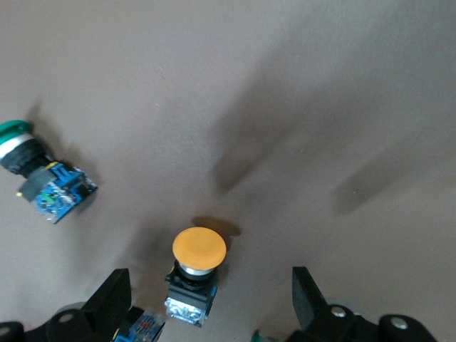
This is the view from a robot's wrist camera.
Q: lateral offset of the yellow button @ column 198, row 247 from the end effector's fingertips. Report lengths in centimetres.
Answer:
left: 1.1 centimetres
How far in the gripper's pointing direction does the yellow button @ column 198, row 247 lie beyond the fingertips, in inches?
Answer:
~1.4 inches
